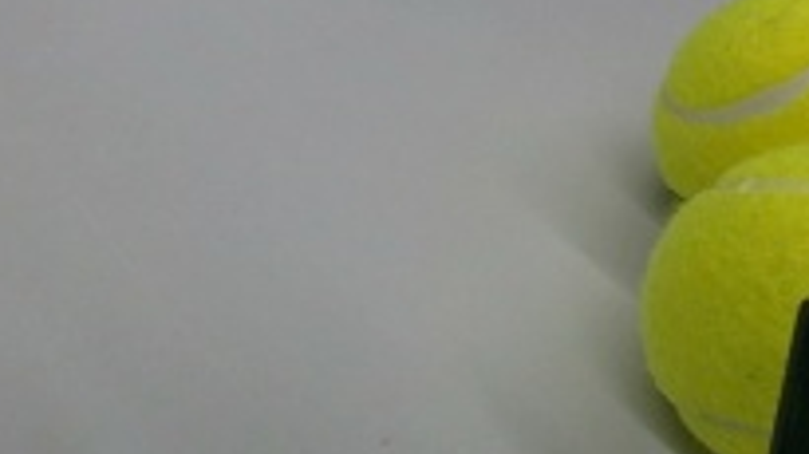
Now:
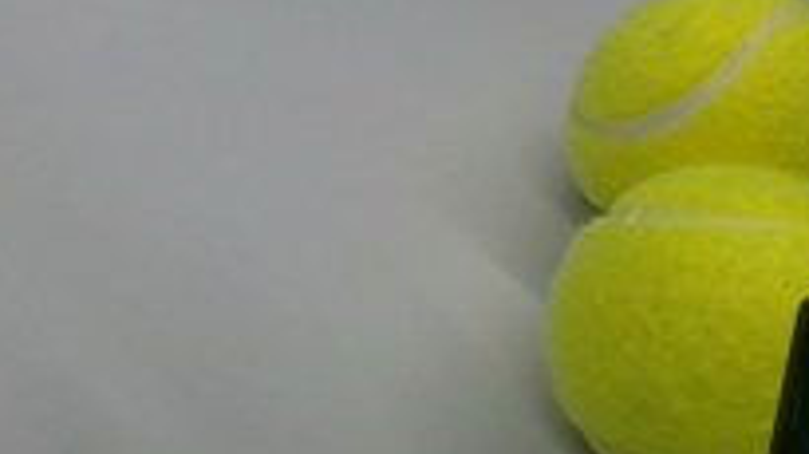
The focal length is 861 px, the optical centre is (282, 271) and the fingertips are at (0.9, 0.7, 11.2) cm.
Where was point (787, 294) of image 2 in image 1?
out of view
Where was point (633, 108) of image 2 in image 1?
[733, 93]
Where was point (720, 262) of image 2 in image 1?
out of view
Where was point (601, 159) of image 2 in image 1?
[695, 147]
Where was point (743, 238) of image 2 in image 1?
out of view
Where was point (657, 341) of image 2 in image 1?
[775, 304]
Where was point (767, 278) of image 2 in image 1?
out of view
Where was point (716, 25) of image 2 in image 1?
out of view
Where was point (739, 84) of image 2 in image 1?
out of view
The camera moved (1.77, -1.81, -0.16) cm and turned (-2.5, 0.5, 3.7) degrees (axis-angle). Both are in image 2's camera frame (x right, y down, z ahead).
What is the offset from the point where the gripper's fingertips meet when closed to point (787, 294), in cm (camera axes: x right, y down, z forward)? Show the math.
In image 1: out of view, so can't triangulate
Depth ≈ 13.9 cm
Right of the camera = (x - centre x) * depth / focal length = (787 - 282) * 13.9 / 861 = 8.2 cm
Down from the camera = (y - centre y) * depth / focal length = (294 - 271) * 13.9 / 861 = 0.4 cm
From the fingertips = (right, down, depth) - fingertips = (8.2, 0.4, 13.9) - (0.9, 0.7, 11.2) = (7.3, -0.3, 2.7) cm
If I closed now, would that point be between the fingertips? no
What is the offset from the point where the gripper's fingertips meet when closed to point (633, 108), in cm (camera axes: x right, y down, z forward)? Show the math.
In image 1: (733, 93)
Lens distortion: small
Corrected for the turn = (733, 93) rotated by (2.5, -0.5, -3.7) degrees = (715, 26)
Disparity in x = 715 - 633 = 82 px
Pixels from centre = 715 - 282 = 433 px
Depth = (focal length * move right - pixels from centre * move ahead) / disparity = (861 * 1.77 - 433 * (-0.16)) / 82 = (1523.97 - (-69.28)) / 82 = 1593.25 / 82 = 19.4 cm
Right of the camera = (x - centre x) * depth / focal length = (633 - 282) * 19.4 / 861 = 7.9 cm
Down from the camera = (y - centre y) * depth / focal length = (108 - 271) * 19.4 / 861 = -3.7 cm
From the fingertips = (right, down, depth) - fingertips = (7.9, -3.7, 19.4) - (0.9, 0.7, 11.2) = (7.0, -4.4, 8.2) cm
If I closed now, would that point be between the fingertips? no
